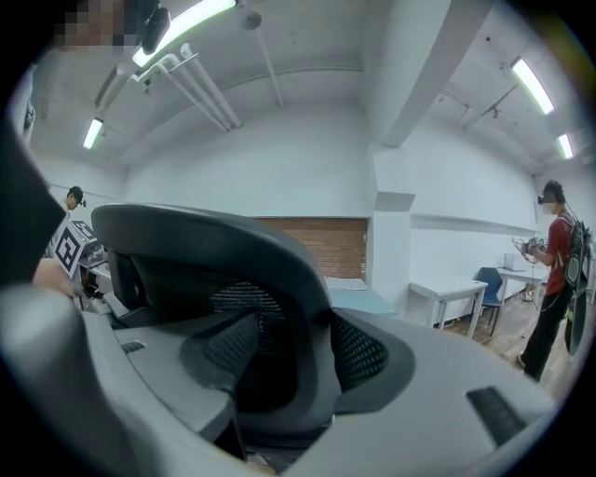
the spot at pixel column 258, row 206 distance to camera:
145 cm
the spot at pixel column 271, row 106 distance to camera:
148 cm
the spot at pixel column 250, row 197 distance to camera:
147 cm
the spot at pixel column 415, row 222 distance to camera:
129 cm
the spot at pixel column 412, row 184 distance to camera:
104 cm
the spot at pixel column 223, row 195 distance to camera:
151 cm
